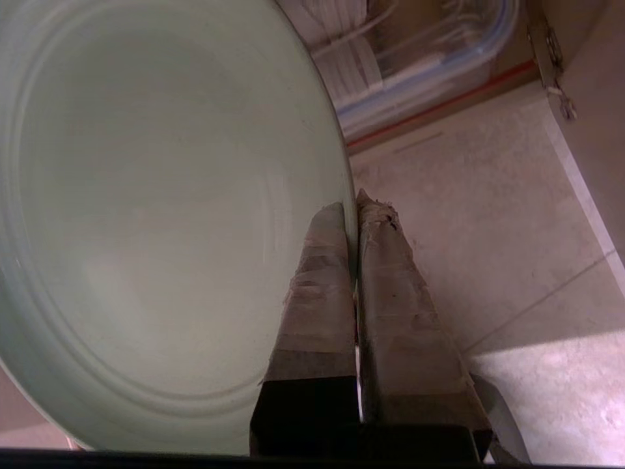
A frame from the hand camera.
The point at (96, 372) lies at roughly 7.4 inches from the camera.
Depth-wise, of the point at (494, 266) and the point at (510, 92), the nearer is the point at (510, 92).
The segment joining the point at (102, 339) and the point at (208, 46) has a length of 5.3 inches.
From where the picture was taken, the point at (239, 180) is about 6.4 inches away.
